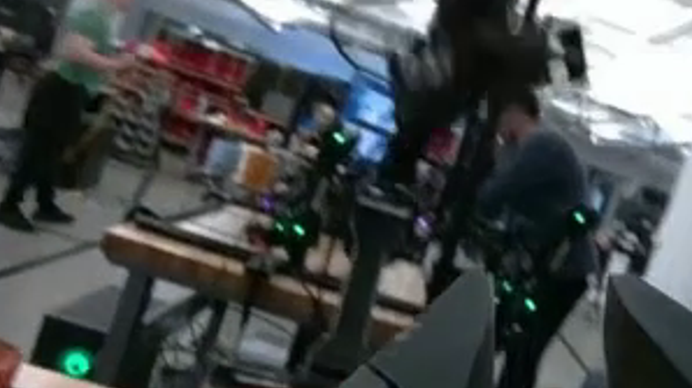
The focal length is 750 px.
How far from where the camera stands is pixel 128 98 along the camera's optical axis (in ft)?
18.835

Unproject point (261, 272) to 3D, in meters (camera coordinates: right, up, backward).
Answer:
(-0.198, -0.195, -1.945)

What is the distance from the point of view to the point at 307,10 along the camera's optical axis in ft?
18.769

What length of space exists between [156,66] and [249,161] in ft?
11.315

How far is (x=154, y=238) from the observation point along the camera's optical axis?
200.6 centimetres

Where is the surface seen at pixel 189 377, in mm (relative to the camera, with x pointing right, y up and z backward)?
(-558, -677, -2947)

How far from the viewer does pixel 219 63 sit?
5.756 meters

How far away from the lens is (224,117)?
5.740m

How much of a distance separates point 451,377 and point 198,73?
5.848 meters

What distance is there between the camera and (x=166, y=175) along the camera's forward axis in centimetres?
571.7

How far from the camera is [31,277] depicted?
430.2 centimetres

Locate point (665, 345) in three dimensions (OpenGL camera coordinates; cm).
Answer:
(3.5, -1.7, -7.7)

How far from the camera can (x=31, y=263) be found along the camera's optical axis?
14.883 ft

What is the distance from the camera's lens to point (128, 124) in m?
5.742
